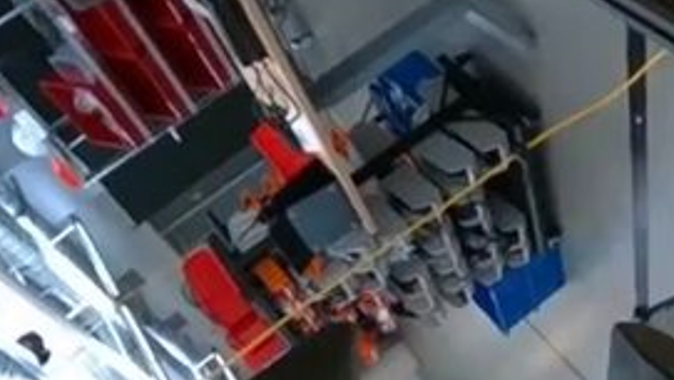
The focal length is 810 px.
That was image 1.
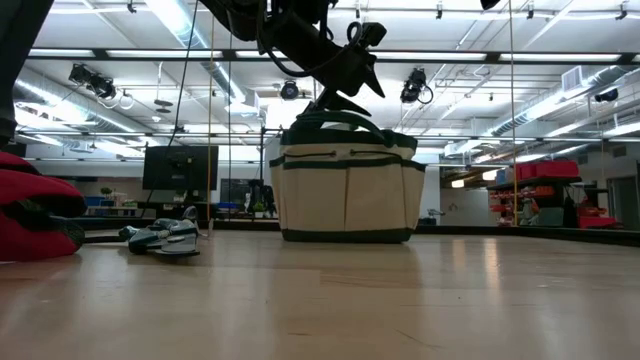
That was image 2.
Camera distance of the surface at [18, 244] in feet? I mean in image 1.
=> about 17.6 ft
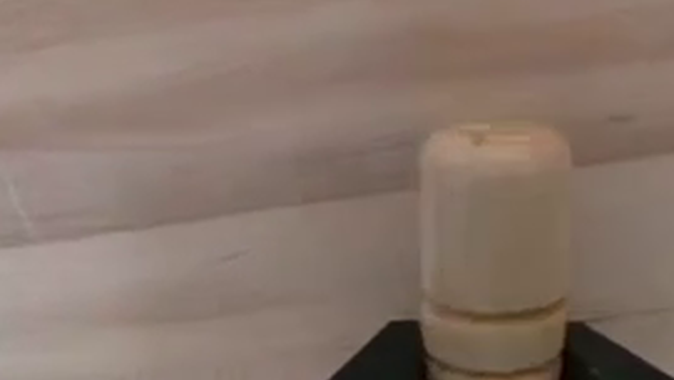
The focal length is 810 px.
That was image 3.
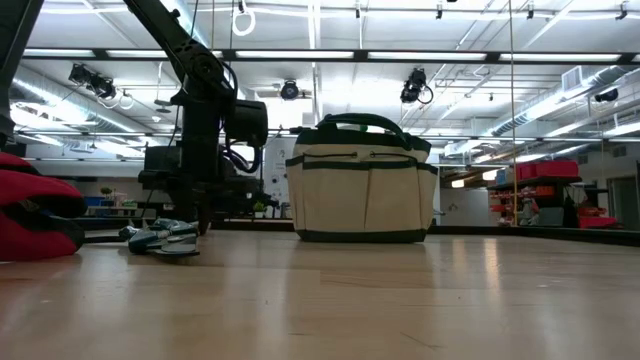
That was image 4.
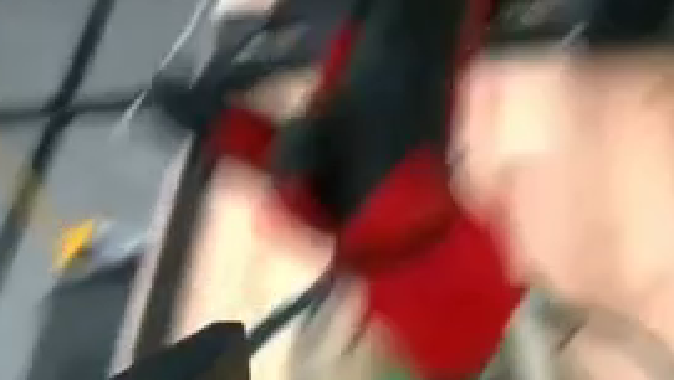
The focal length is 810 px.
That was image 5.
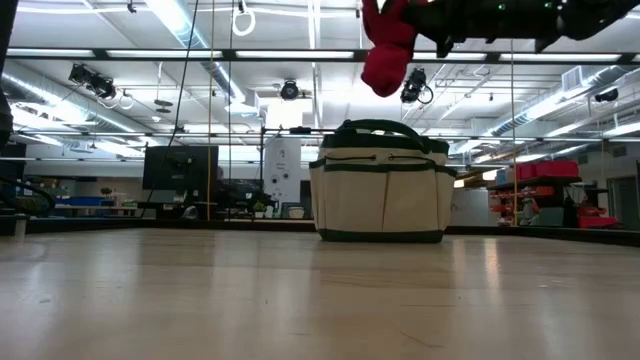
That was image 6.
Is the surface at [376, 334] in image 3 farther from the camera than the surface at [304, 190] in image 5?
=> no
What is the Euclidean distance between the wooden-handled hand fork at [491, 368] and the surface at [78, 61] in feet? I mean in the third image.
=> about 0.2 ft
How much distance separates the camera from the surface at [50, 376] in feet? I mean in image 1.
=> about 15.8 ft
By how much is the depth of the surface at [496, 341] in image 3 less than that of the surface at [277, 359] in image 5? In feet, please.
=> 1.6 ft
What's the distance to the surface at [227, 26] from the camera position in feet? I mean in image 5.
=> about 2.6 ft
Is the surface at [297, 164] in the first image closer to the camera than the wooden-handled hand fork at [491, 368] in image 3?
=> no
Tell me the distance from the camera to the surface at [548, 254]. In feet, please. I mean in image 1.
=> about 11.8 ft
